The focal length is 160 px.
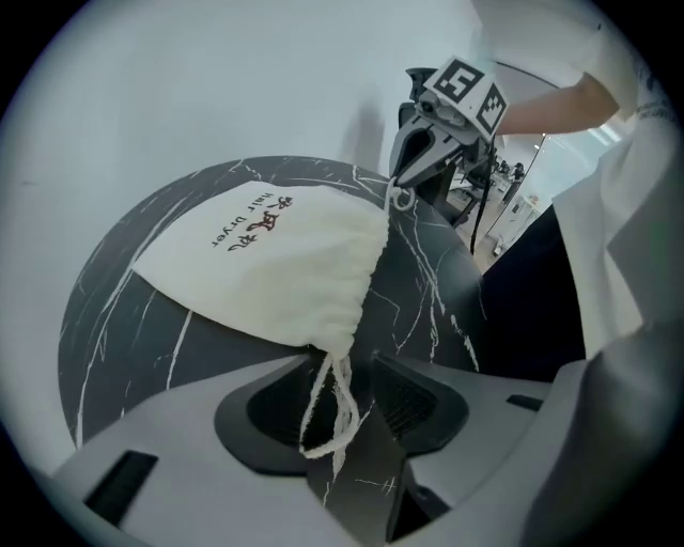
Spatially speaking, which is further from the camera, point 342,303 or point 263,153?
point 263,153

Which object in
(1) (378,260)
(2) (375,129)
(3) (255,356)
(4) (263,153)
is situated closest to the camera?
(3) (255,356)

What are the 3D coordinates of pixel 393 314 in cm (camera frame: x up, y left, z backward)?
(-3.8, -5.0, -14.7)

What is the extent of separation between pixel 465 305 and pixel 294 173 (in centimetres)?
42.9

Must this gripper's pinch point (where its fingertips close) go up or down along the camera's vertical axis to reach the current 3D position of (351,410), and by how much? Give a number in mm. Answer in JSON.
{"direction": "down", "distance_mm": 43}

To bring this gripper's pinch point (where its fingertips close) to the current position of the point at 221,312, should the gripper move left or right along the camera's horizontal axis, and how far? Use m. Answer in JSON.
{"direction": "left", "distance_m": 0.116}

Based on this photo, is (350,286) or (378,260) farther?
(378,260)

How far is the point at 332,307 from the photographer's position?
0.409ft

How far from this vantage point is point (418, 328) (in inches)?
5.50

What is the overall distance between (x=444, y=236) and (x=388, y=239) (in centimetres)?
11.8

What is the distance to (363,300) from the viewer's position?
0.141m

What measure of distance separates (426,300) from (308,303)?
12.4cm

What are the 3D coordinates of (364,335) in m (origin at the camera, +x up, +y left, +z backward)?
(-0.052, -0.020, -0.130)

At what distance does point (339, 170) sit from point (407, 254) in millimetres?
336

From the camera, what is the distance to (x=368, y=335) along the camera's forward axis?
0.430ft

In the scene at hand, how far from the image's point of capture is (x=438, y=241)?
23.5cm

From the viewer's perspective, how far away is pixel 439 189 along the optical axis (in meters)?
0.721

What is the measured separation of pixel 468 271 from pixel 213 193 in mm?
486

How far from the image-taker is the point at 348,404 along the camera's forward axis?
0.316ft

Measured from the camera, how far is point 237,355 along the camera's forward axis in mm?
107

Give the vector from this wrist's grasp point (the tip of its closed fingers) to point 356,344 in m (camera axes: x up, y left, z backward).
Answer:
(-0.002, -0.004, -0.010)

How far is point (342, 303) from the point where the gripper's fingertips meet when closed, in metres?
0.035

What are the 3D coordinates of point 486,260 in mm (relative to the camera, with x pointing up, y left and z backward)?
(172, -1730, -1522)

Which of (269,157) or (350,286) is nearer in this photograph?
(350,286)

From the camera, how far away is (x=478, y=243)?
1.701 m

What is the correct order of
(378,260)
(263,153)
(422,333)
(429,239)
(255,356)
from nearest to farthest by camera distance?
(255,356) < (422,333) < (378,260) < (429,239) < (263,153)

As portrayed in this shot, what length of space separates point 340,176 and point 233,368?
0.415m
